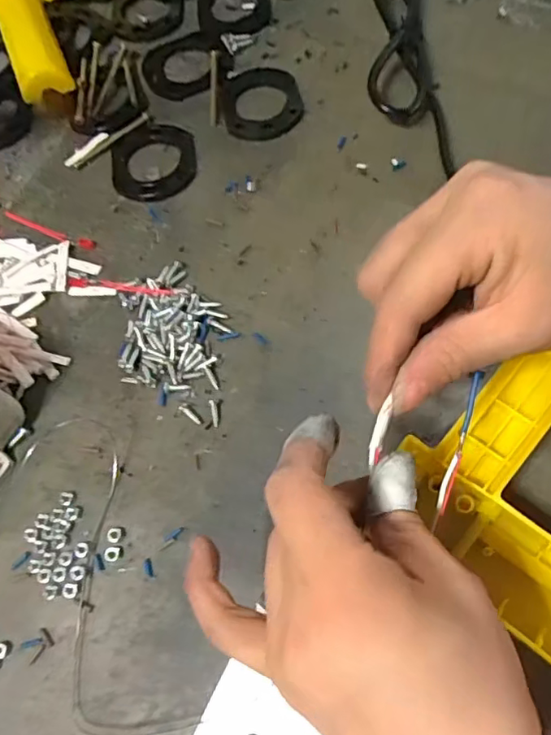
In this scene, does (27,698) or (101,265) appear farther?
(101,265)

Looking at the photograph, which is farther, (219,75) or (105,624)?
(219,75)

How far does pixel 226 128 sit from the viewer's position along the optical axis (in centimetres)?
39.0

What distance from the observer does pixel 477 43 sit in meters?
0.391

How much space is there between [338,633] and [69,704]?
0.169 metres

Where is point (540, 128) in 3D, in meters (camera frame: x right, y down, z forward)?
(0.169, -0.148, 0.356)

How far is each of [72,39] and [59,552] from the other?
0.367m

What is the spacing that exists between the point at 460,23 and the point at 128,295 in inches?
11.46

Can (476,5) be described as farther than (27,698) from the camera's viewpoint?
Yes

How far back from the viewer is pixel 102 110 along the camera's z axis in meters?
0.408

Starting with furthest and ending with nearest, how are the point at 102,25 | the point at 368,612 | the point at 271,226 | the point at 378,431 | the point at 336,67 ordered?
the point at 102,25 → the point at 336,67 → the point at 271,226 → the point at 378,431 → the point at 368,612

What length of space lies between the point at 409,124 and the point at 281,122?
81mm

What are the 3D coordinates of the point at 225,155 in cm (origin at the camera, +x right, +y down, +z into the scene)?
(-2.7, -12.8, 38.1)

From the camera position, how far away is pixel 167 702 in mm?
231

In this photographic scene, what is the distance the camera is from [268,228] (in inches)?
13.67

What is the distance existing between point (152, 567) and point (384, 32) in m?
0.366

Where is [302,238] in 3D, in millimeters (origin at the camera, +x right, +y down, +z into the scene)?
(18, -71, 338)

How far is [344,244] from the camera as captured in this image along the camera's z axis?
0.333 m

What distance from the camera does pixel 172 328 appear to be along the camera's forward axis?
0.318 m

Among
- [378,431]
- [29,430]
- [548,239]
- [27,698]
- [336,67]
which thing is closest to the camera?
[548,239]

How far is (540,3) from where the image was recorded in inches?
15.57

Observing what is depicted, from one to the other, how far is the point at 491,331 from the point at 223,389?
155 mm

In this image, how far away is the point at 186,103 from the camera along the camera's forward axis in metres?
0.408
